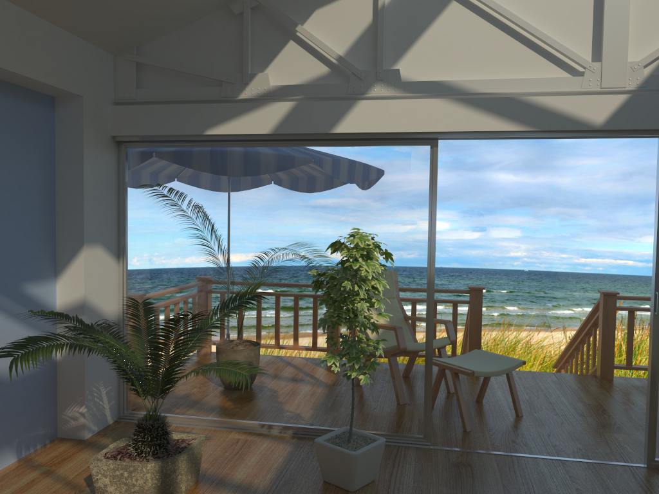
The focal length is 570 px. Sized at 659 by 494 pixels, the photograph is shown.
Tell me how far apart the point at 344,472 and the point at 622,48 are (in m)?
2.87

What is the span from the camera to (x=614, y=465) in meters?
3.44

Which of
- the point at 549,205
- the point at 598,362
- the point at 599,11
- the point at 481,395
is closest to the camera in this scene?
the point at 599,11

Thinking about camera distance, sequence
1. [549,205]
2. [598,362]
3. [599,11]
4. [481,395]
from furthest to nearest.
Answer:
[549,205], [598,362], [481,395], [599,11]

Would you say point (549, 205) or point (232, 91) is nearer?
point (232, 91)

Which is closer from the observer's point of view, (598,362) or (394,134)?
(394,134)

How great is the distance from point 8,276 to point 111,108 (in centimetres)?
132

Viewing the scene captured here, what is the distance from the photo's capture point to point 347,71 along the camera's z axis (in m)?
3.68

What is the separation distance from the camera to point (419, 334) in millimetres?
3691

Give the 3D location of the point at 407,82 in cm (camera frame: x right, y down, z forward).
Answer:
(48, -103, 356)

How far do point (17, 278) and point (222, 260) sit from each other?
4.07 feet

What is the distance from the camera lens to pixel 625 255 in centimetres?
930

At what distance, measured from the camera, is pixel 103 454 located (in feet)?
9.55

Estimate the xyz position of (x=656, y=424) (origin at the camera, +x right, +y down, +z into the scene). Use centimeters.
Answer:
(195, 106, 340)

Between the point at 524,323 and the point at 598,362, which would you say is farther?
the point at 524,323

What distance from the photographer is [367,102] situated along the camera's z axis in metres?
3.56

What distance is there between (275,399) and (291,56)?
7.53 ft

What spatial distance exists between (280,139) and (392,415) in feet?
6.46

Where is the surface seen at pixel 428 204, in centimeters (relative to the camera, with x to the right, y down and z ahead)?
(63, -27, 364)

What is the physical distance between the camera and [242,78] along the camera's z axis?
148 inches

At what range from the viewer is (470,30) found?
3.53m

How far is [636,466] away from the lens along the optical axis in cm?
342

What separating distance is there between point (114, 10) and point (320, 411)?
282 cm
